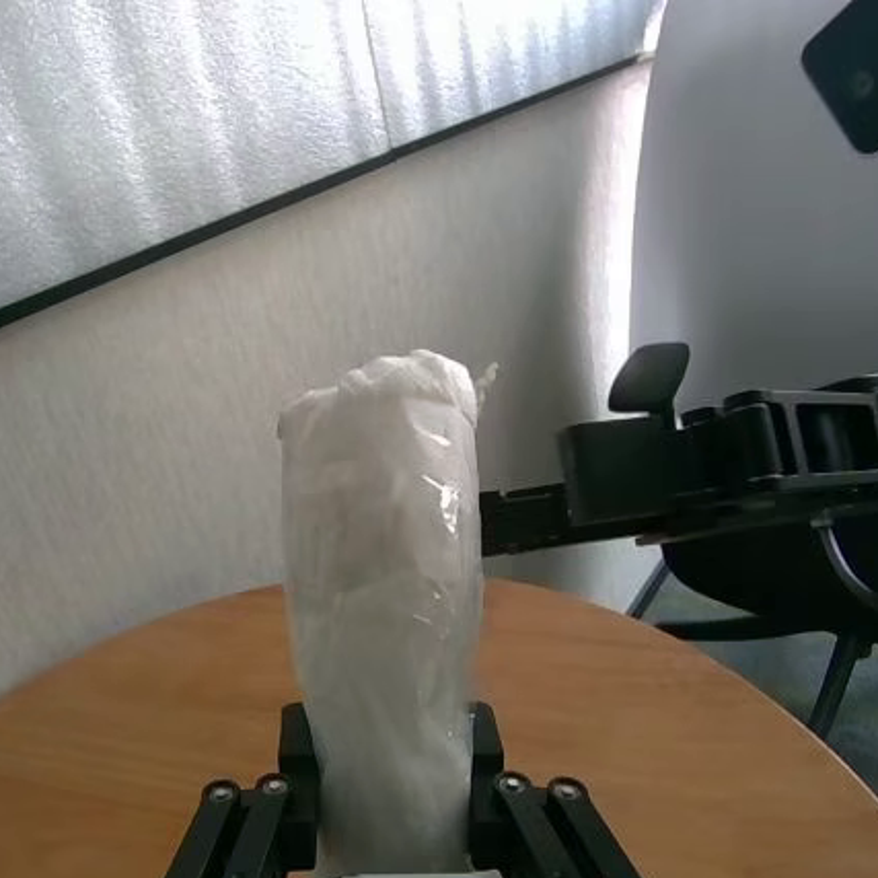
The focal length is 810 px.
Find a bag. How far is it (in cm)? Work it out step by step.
Location: (383, 597)
Opposite edges: (289, 610), (480, 618)
Span in pixels = √((480 - 289)² + (618 - 610)²) = 191 px
Actual span ≈ 3.7 cm
Distance from the camera = focal length × actual span / span in pixels = 810 × 3.7 / 191 = 15.7 cm
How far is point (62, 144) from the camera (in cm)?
53.8
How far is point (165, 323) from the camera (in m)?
0.651
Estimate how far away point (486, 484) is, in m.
1.096
